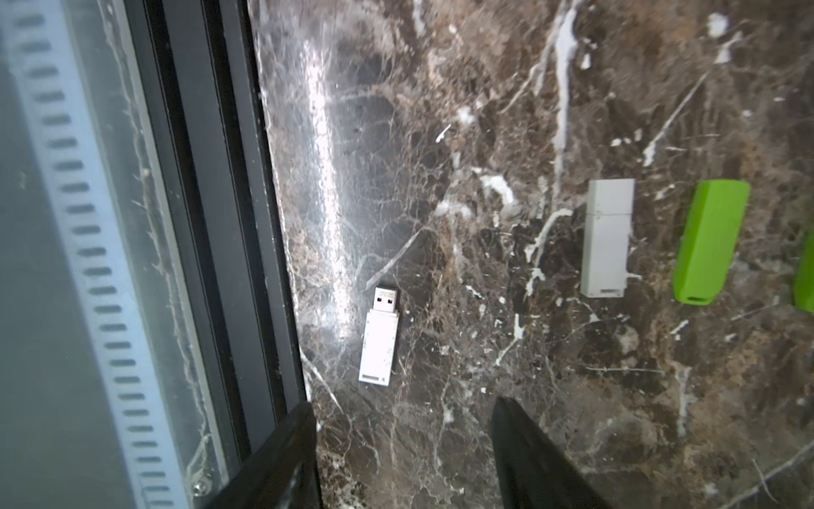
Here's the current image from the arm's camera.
### Looking at the image, does the uncapped white usb drive sit to the right of the end effector? (yes/no)
no

### Report the distance the uncapped white usb drive lies ahead of the fingertips along the gripper's heading. Report lengths in mm. A rough figure will do.
~61 millimeters

